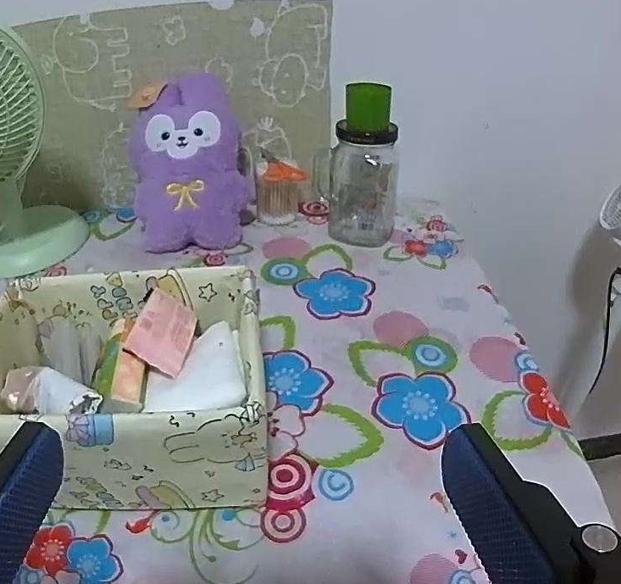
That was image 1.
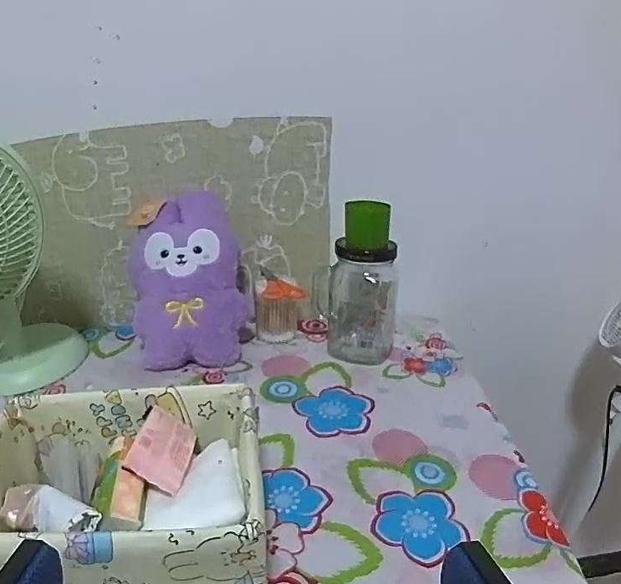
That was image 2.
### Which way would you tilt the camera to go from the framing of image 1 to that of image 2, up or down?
up

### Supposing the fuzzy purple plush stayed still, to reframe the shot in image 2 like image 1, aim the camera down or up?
down

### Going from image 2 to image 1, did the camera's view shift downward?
yes

